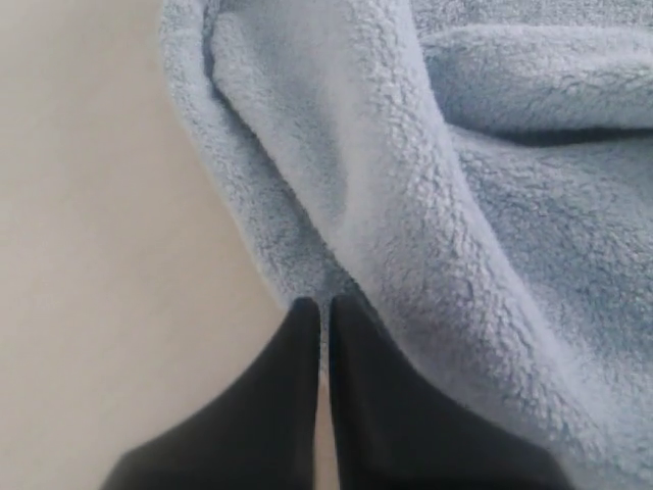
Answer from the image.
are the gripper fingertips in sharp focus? No, they're blurry while the fabric behind them is clearer.
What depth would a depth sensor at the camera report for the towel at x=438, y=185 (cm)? 12.3 cm
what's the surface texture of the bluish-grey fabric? fuzzy, like fleece or terry
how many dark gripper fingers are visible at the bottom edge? two
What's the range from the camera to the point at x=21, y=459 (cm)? 16.5 cm
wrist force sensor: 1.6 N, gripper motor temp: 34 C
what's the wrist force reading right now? 1.6 N
